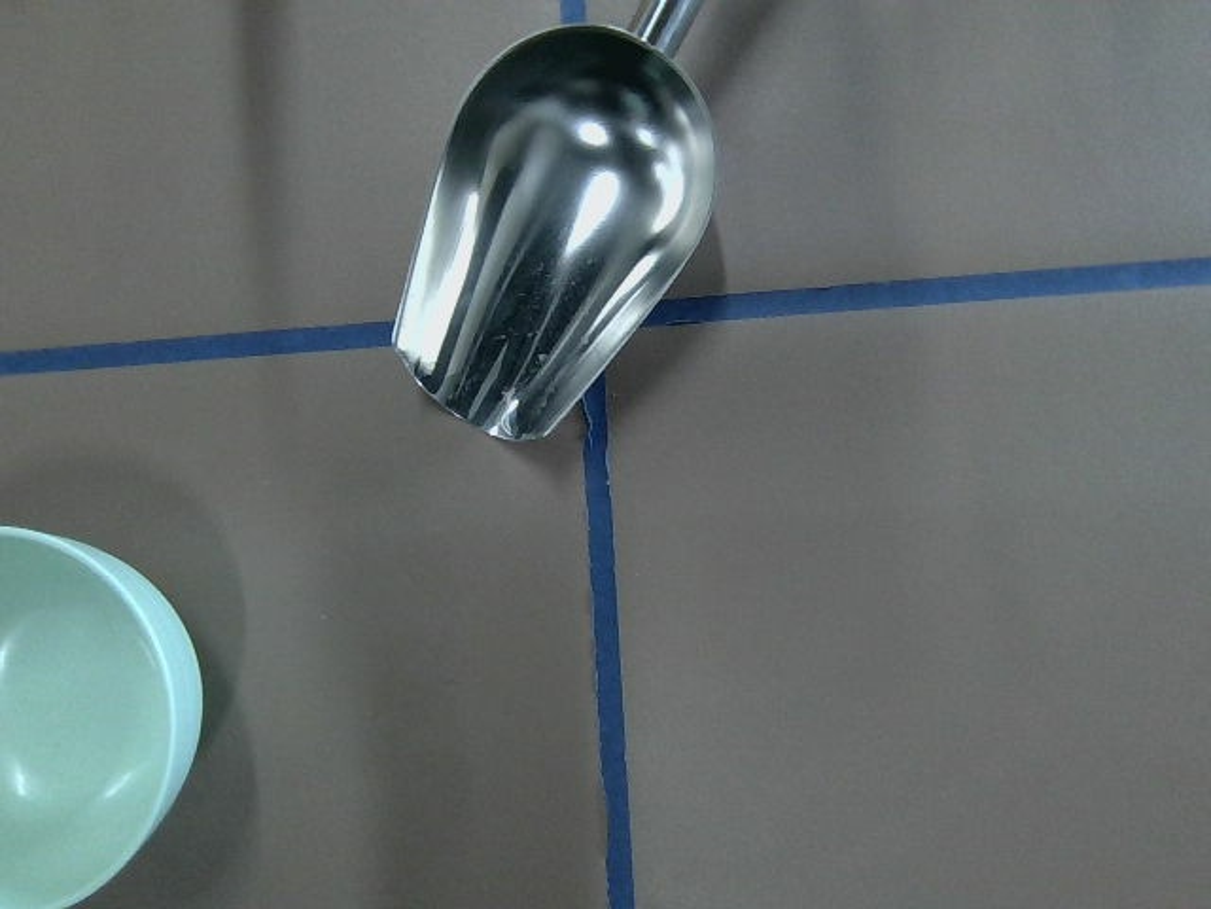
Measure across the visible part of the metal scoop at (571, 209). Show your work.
Actual size ~ 9.4 cm
Edges: (442, 169), (693, 248)
Apparent size = sqrt((693 - 442)**2 + (248 - 169)**2) = 263 px
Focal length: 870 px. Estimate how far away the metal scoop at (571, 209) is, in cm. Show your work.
Depth = focal length * actual size / apparent size = 870 * 9.4 / 263 = 31.1 cm
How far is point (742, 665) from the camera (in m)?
0.332
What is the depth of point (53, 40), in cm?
36.9
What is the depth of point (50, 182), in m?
0.367
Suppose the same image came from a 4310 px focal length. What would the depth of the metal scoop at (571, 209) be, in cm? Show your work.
Depth = focal length * actual size / apparent size = 4310 * 9.4 / 263 = 154.0 cm
